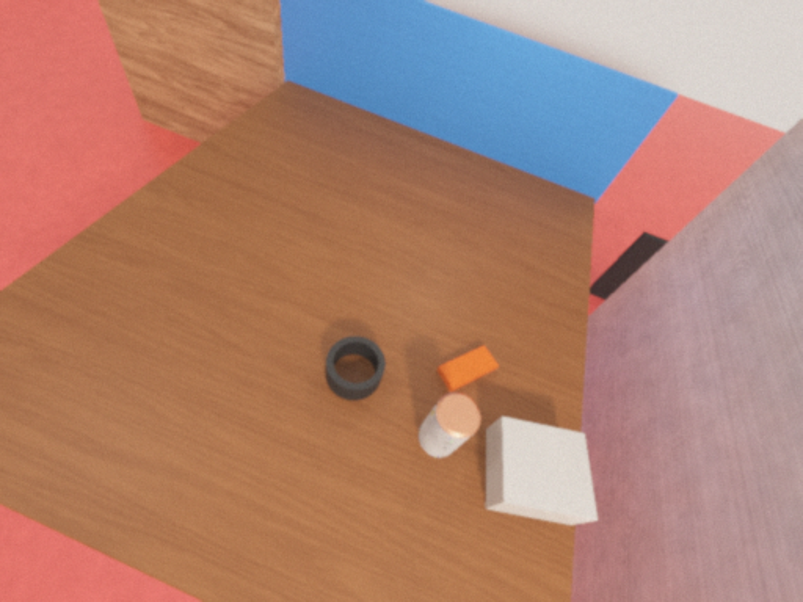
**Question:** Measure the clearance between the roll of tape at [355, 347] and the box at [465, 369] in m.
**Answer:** 0.105 m

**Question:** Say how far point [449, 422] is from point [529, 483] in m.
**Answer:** 0.155 m

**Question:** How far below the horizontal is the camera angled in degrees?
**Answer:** 53 deg

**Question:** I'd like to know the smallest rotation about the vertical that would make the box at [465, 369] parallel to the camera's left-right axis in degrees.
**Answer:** 29 deg

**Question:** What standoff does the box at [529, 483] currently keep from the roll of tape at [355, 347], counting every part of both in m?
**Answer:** 0.202 m

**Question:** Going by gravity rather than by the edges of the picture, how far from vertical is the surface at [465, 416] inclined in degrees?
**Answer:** 90 deg

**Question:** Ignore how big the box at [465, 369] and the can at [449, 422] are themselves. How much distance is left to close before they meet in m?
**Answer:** 0.054 m

